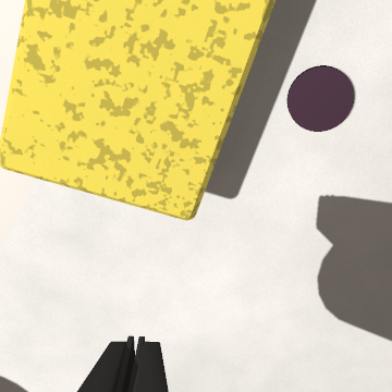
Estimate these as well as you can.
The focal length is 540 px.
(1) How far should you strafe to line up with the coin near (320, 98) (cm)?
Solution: right: 5.3 centimetres
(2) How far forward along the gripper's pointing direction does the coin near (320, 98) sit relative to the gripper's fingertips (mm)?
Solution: 115 millimetres
